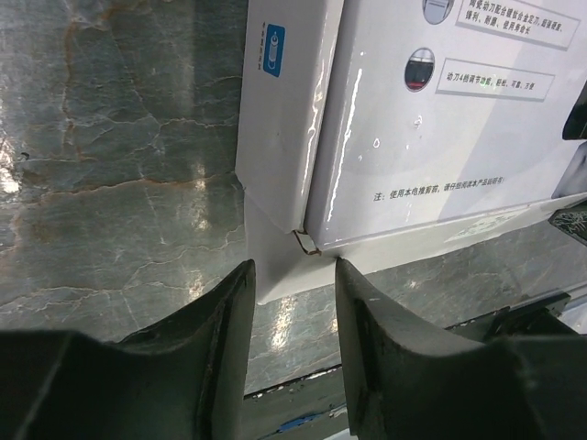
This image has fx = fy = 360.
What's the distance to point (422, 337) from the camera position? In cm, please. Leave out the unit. 6.9
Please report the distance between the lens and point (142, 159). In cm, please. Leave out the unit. 15.2
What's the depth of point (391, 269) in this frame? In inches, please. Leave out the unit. 11.3
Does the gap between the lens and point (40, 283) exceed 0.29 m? no
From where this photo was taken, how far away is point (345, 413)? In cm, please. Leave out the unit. 37.6
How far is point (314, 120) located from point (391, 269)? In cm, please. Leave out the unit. 20.1
